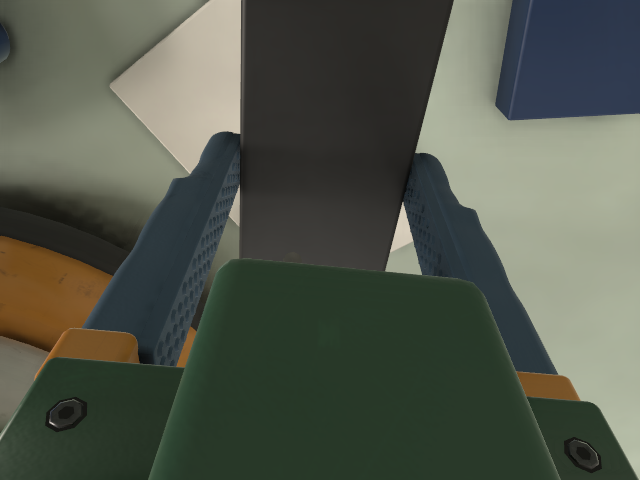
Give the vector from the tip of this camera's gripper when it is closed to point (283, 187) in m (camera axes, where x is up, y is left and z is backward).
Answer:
(-0.010, 0.015, 0.007)

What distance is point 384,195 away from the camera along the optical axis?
0.161m

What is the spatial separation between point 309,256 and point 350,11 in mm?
89

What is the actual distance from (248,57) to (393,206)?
0.233 ft

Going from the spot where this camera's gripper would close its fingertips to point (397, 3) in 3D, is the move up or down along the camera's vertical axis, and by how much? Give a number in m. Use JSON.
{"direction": "up", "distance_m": 0.038}

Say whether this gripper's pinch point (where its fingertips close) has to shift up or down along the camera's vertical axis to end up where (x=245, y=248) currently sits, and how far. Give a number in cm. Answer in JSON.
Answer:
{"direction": "down", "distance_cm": 3.2}

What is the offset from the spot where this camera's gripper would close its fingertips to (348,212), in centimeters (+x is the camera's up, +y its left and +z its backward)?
(-1.8, -0.9, 0.1)

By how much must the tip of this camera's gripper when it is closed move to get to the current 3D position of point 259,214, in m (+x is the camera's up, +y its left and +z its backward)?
(-0.019, 0.024, 0.000)

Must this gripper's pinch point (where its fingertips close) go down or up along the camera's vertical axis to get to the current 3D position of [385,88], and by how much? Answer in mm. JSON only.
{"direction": "up", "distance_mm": 19}

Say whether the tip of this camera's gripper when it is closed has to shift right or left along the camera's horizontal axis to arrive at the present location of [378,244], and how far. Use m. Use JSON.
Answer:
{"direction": "right", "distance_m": 0.021}

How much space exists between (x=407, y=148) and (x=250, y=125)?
0.053 metres

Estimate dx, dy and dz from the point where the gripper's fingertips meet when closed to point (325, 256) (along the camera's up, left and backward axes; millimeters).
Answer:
(-35, 0, -11)

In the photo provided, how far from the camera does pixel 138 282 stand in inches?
3.58

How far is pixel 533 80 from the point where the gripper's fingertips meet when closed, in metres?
0.167

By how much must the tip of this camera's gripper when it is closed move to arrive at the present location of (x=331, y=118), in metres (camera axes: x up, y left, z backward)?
(0.011, -0.002, 0.022)

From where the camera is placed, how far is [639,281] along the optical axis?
38.4 centimetres

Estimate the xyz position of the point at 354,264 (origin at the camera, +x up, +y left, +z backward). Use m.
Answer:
(-0.010, -0.014, -0.180)

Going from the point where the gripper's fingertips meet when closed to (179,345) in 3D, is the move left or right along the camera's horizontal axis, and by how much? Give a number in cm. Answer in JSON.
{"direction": "left", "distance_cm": 3.1}

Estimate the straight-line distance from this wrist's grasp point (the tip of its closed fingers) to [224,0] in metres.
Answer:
0.154

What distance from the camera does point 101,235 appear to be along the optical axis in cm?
36.3
